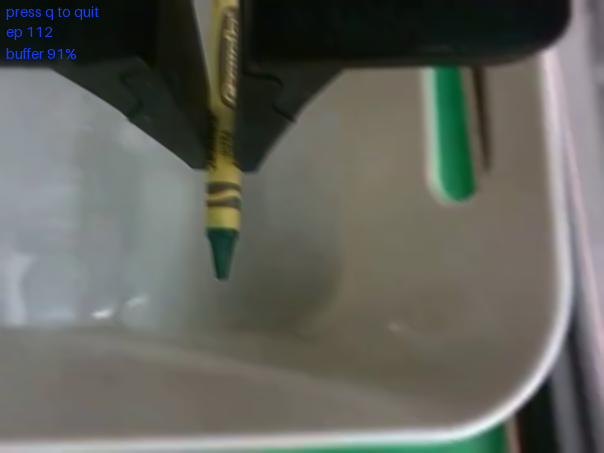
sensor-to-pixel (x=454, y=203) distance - 4 inches.
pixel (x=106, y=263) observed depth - 5 inches.
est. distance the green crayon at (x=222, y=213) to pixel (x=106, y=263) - 2 inches.
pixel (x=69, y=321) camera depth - 4 inches.
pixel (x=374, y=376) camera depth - 3 inches.
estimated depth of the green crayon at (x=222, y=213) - 4 inches.
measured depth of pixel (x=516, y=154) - 3 inches.
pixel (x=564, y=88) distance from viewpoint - 7 inches.
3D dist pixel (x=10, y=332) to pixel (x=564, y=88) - 9 inches.
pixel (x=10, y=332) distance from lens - 4 inches.
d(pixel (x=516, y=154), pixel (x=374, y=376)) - 2 inches.
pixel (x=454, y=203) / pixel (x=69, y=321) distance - 4 inches.
